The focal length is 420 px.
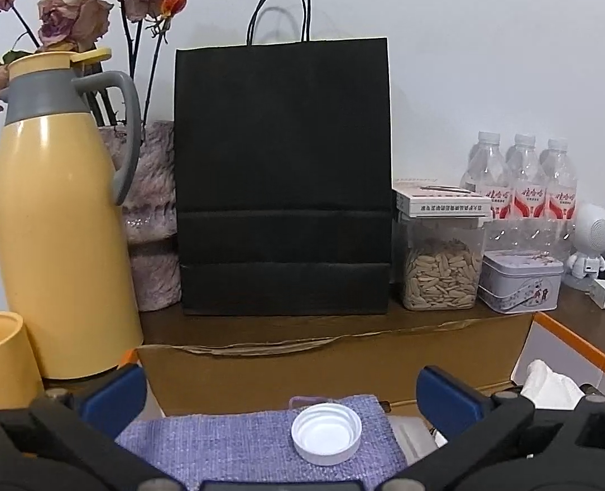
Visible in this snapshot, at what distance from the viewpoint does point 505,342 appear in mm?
311

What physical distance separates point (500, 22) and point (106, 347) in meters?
0.680

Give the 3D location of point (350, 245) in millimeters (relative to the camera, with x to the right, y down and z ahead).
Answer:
(56, 0, 481)

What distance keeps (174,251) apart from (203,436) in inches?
14.37

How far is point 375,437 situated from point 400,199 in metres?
0.319

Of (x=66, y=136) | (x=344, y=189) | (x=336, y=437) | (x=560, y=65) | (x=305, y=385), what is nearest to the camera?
(x=336, y=437)

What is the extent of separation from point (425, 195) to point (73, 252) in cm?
36.1

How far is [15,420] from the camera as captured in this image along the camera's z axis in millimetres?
74

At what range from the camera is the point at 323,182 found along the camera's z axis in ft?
1.537

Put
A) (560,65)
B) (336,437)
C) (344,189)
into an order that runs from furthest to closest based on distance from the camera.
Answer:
1. (560,65)
2. (344,189)
3. (336,437)

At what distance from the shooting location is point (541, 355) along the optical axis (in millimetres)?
296

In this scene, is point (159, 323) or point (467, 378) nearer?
point (467, 378)

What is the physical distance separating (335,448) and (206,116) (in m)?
0.402

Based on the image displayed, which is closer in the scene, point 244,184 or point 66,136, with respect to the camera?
point 66,136

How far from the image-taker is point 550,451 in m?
0.063

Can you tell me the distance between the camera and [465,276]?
19.10 inches

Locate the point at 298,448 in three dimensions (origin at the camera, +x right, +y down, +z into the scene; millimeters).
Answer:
(-1, 85, 160)

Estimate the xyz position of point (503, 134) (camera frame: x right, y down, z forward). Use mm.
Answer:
(303, -171, 560)

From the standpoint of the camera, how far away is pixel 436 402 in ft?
0.400

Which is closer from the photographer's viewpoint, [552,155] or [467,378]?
[467,378]

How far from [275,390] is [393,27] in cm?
50.2

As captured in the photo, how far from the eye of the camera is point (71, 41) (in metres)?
0.349

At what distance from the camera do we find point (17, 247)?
1.016 ft
